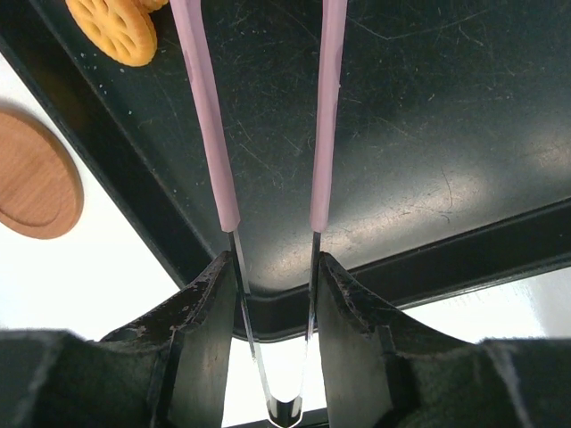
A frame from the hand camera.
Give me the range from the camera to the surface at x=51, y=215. About 0.249 metres.
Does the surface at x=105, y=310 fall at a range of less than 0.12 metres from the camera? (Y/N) N.
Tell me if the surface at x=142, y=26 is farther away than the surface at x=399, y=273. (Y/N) N.
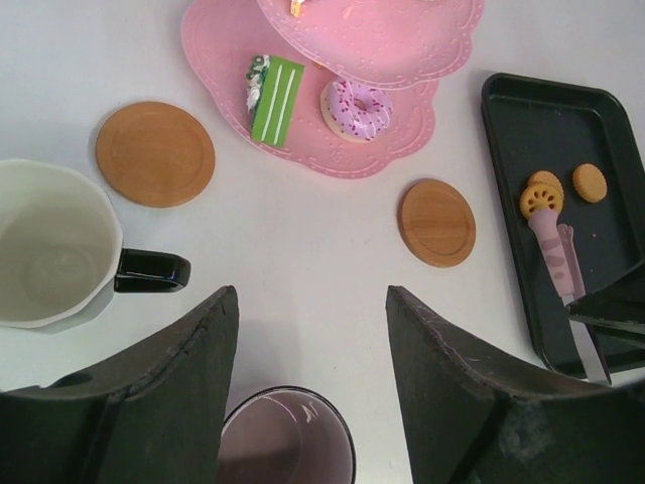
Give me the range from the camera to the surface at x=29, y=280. About 0.282 metres.
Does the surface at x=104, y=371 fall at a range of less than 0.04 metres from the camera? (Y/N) N.
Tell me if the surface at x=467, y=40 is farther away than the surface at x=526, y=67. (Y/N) N.
